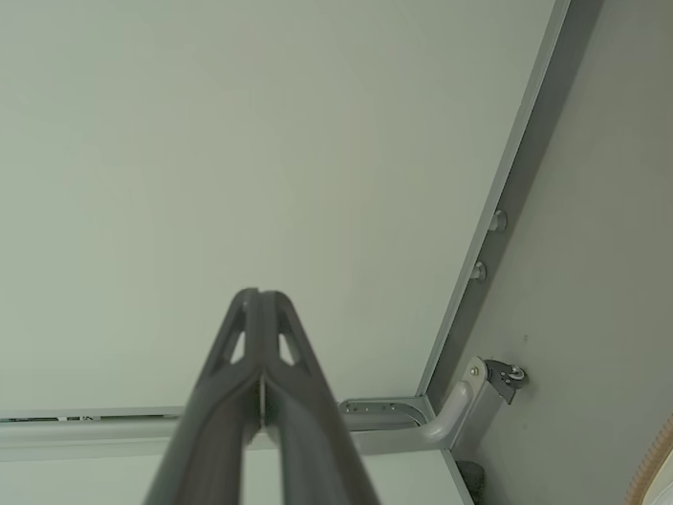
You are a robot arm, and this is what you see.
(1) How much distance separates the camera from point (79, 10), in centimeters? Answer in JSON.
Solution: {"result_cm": 47.3}
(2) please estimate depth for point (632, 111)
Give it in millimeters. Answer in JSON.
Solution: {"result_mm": 592}
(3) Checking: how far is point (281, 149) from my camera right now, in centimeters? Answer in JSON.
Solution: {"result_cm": 61.9}
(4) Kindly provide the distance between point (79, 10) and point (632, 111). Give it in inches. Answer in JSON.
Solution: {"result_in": 24.7}
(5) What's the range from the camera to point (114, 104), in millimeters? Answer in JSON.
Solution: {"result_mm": 534}
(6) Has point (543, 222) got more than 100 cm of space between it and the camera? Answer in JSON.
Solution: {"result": false}
